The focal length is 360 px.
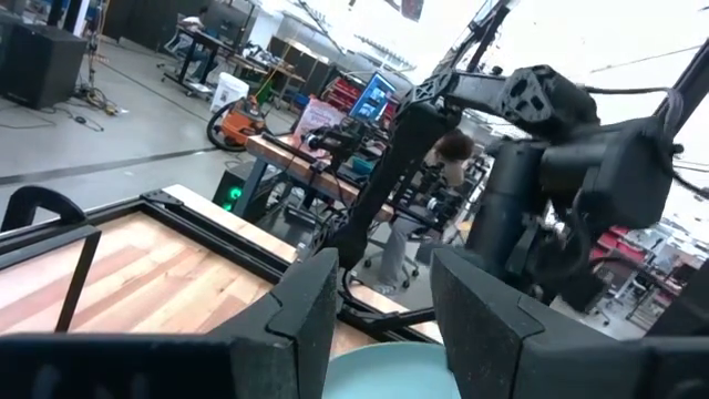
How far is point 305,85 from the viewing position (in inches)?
211.16

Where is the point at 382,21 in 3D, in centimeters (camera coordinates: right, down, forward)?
(36.4, -256.5, 507.2)

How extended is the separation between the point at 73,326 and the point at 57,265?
0.117 meters

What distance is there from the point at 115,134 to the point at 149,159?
464 millimetres

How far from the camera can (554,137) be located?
296 millimetres

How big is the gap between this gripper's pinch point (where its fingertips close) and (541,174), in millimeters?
229

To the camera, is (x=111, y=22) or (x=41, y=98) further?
(x=111, y=22)

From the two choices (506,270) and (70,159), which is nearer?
(506,270)

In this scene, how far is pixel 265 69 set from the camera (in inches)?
211.24

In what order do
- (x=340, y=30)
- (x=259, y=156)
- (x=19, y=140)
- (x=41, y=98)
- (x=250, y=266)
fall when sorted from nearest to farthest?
(x=250, y=266) → (x=259, y=156) → (x=19, y=140) → (x=41, y=98) → (x=340, y=30)

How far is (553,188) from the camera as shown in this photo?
0.914 ft

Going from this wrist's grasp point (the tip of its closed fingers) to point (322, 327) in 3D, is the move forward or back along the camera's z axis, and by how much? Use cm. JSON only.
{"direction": "back", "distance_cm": 3.1}

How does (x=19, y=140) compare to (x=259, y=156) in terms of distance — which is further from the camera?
(x=19, y=140)

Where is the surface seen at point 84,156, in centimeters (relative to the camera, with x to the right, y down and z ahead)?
(-203.5, -34.0, 265.2)

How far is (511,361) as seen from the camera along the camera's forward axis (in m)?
0.063

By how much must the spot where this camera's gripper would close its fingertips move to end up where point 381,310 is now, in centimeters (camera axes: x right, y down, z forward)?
(4.3, 21.4, 66.2)

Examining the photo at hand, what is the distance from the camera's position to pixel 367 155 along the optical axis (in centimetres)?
211.0

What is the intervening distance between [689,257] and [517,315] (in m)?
5.861

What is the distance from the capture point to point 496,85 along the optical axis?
14.72 inches

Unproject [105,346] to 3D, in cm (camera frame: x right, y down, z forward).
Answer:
(-2.4, 1.4, 3.4)

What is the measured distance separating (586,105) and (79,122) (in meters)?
3.887

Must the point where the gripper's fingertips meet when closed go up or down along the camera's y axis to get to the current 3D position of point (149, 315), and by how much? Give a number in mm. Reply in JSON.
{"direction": "down", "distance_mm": 133}

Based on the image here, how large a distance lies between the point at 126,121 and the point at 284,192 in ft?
6.606

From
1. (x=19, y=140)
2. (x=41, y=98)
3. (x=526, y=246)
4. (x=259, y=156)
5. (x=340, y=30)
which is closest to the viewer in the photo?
(x=526, y=246)

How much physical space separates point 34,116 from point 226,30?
329.0 cm

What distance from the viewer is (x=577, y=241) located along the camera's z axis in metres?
0.267

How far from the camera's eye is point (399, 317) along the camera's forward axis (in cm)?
69.1
